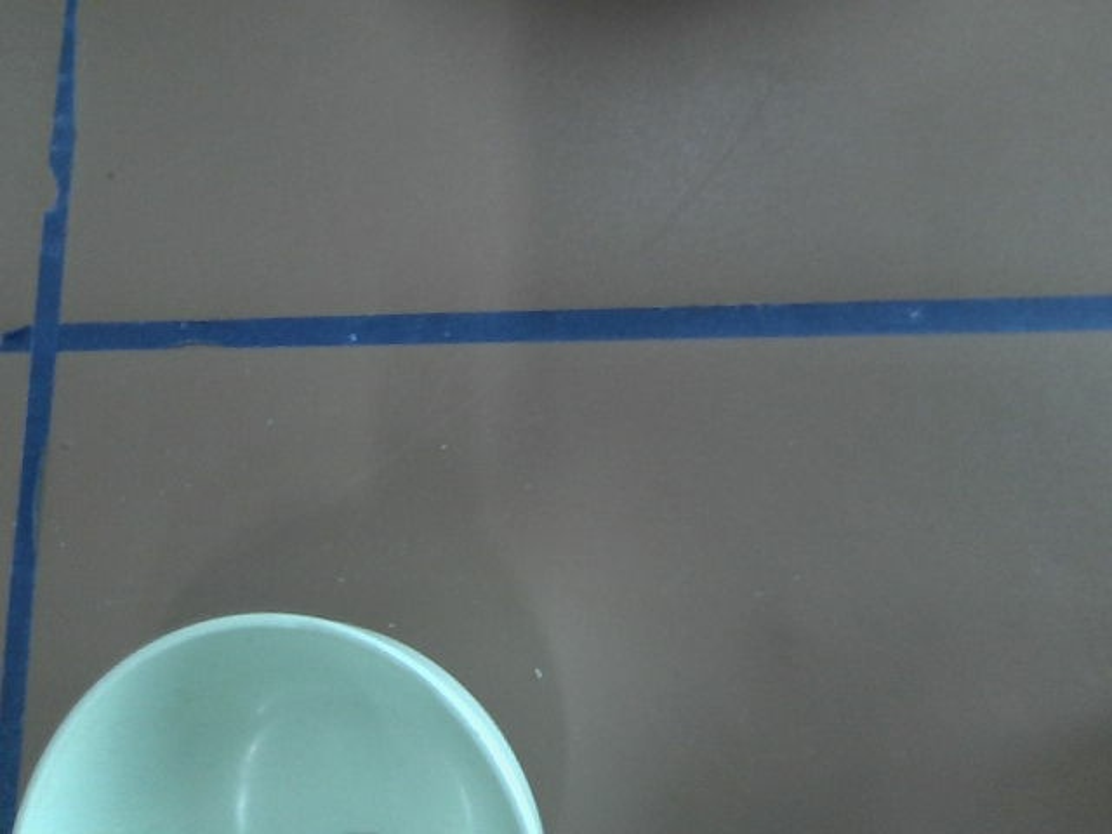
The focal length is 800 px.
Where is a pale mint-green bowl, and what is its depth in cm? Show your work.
Location: (249, 721)
Edges: (63, 723), (492, 723)
Span in pixels = 492 − 63 = 429 px
True span ≈ 11.3 cm
Depth = focal length × true span ÷ span in pixels = 800 × 11.3 ÷ 429 = 21.1 cm
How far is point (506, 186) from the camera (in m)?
0.251
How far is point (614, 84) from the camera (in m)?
0.249
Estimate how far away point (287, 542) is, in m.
0.250
